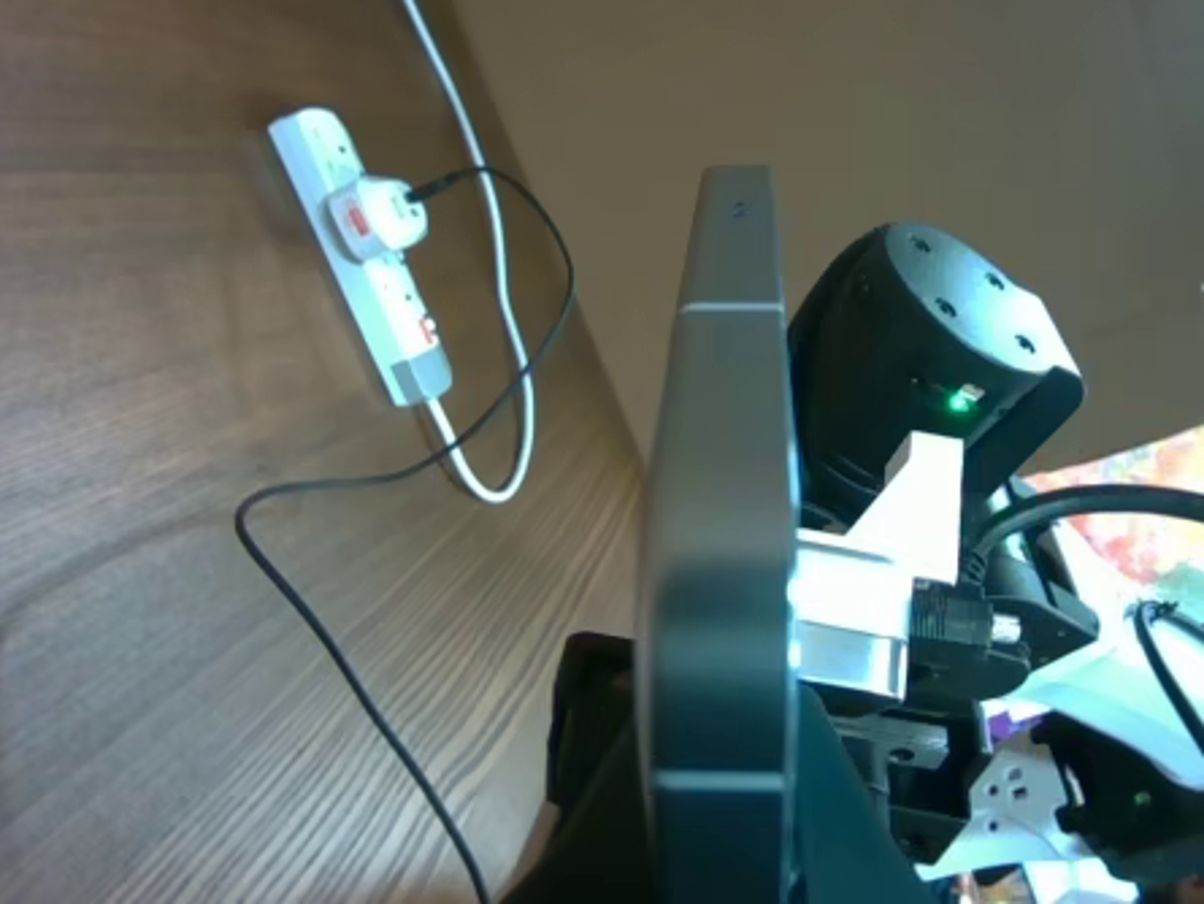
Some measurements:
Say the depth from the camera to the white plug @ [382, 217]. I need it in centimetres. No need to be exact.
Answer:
56 cm
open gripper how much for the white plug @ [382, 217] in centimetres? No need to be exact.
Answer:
5 cm
